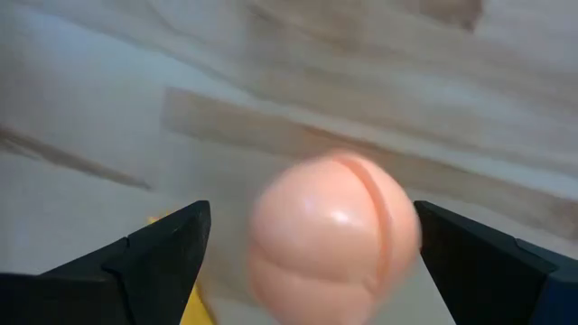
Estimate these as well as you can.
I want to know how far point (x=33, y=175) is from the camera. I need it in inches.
4.8 in
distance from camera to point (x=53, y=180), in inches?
4.8 in
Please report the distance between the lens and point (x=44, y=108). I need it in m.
0.112 m
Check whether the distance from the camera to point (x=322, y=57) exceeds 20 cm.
no
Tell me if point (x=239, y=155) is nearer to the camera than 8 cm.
no
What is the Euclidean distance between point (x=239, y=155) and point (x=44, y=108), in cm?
7.8 cm
